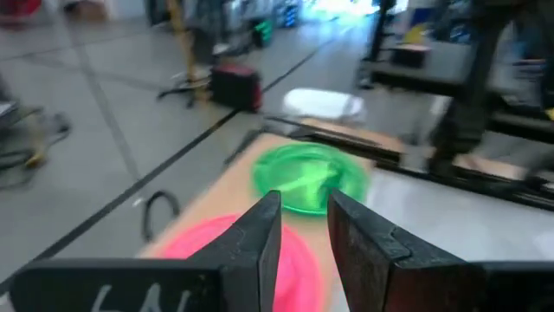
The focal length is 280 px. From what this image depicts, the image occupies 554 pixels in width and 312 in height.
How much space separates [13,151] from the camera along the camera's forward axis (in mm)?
2060

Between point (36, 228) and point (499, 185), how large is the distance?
2.06 metres

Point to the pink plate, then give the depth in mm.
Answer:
(296, 269), 289 mm

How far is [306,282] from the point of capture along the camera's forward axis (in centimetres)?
27.8

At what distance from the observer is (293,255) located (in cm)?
30.3

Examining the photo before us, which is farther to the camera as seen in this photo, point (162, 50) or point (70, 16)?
point (70, 16)

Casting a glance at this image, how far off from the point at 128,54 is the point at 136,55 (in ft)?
0.43

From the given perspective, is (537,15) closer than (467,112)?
Yes

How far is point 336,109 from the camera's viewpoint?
1444mm

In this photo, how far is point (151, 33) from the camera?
5.11 metres

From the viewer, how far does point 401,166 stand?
27.28 inches

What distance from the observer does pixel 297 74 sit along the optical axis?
3837mm

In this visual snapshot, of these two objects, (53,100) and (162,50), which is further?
(162,50)

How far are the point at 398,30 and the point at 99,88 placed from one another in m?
3.23

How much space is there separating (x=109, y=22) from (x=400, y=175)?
6482mm

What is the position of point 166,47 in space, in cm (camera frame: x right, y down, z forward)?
(-183.7, -181.7, 454.2)

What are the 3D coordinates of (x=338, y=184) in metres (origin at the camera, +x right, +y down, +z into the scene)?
(0.084, 0.036, 0.401)

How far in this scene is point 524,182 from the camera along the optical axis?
617 millimetres
